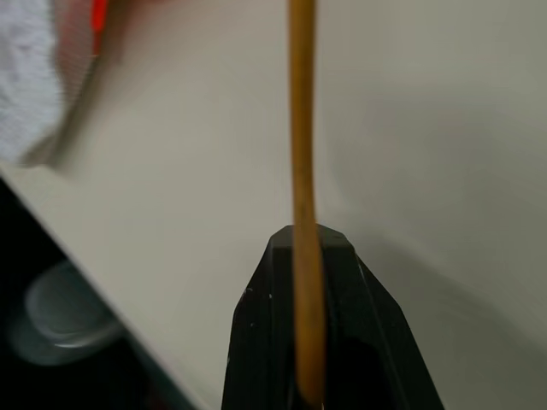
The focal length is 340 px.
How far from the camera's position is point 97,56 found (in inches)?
6.21

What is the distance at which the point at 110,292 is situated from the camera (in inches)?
6.00

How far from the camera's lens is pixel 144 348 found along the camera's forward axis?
14.7cm

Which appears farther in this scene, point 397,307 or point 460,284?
point 460,284

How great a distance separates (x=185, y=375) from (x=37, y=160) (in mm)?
127

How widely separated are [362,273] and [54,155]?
0.17 meters

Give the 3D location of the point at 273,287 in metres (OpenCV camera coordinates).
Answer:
(0.001, 0.016, 0.067)

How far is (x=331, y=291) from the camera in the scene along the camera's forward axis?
6.5cm

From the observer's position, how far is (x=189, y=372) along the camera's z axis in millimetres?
140

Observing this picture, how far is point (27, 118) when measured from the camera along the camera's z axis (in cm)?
16.1

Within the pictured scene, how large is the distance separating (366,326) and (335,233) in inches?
0.99

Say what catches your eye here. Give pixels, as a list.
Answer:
- wire (301, 154)

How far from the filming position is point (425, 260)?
11.0cm

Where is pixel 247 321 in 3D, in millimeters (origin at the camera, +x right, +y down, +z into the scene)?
(-4, 22, 62)

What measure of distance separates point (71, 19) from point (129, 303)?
129mm

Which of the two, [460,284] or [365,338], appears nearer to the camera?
[365,338]

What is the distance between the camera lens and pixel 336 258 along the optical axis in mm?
71

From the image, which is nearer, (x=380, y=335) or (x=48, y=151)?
(x=380, y=335)
